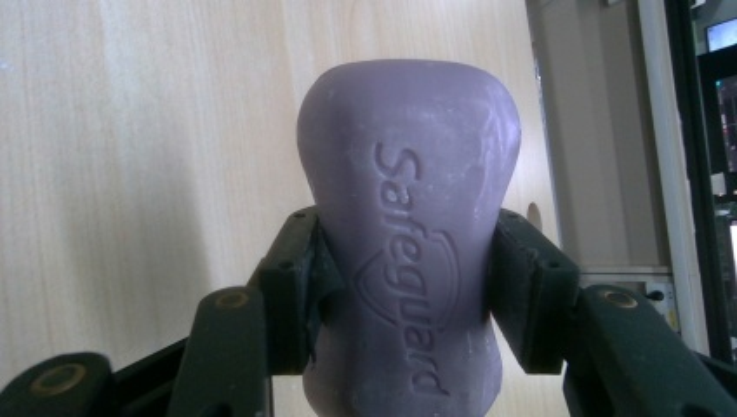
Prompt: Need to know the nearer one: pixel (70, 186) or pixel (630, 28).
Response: pixel (70, 186)

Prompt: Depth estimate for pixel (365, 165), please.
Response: about 6.9 centimeters

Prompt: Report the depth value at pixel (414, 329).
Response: about 7.6 centimeters

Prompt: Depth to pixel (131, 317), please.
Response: about 13.0 centimeters

